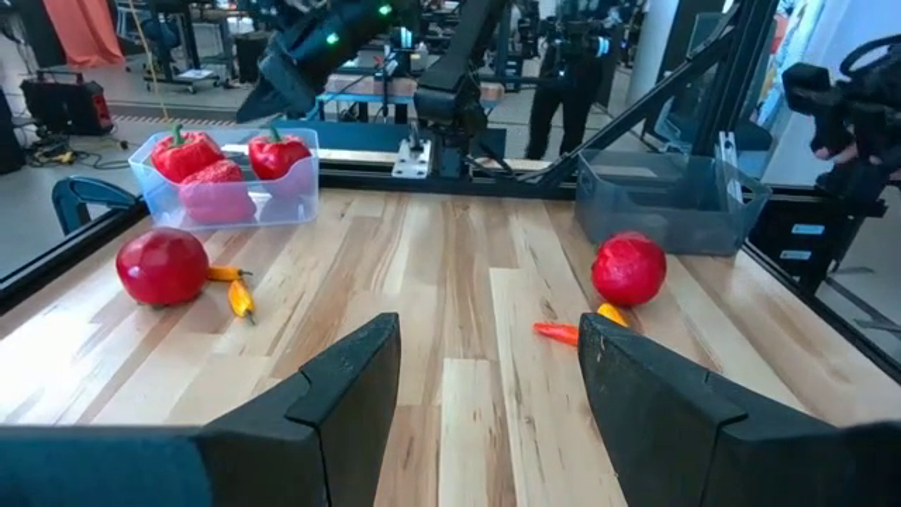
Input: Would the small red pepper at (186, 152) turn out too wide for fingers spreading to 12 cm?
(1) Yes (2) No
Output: 2
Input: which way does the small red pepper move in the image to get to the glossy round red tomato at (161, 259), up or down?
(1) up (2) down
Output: 2
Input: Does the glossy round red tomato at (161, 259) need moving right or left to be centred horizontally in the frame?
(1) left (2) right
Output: 2
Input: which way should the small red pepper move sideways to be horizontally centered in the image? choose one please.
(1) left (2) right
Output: 2
